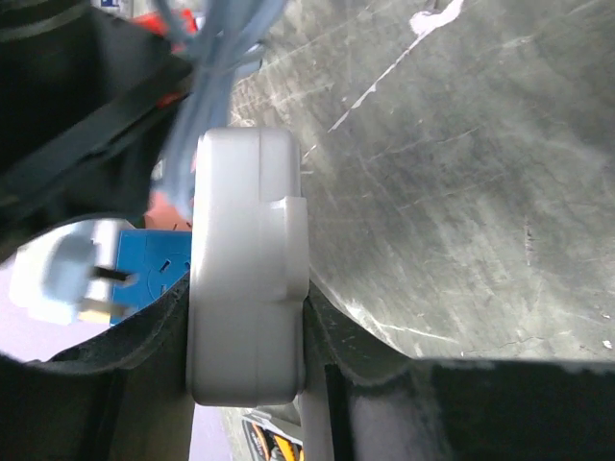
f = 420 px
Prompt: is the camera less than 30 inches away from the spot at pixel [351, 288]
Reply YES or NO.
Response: YES

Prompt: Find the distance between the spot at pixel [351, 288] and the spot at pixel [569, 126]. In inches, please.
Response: around 6.4 inches

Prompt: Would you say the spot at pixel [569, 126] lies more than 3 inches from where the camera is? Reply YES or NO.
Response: YES

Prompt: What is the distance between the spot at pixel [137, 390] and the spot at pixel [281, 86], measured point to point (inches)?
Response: around 10.6 inches

